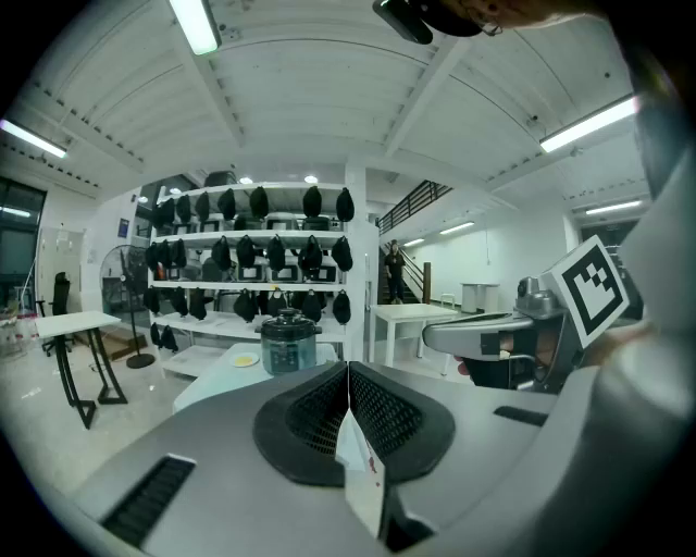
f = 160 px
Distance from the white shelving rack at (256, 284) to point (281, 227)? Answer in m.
0.56
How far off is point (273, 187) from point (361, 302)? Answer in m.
1.40
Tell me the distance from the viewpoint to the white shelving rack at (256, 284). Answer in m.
1.19
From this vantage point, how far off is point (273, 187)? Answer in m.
1.21
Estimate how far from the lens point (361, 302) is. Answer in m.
1.75
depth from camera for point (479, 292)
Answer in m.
3.33
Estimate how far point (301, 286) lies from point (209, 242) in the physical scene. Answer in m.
1.02
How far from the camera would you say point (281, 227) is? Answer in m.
1.40
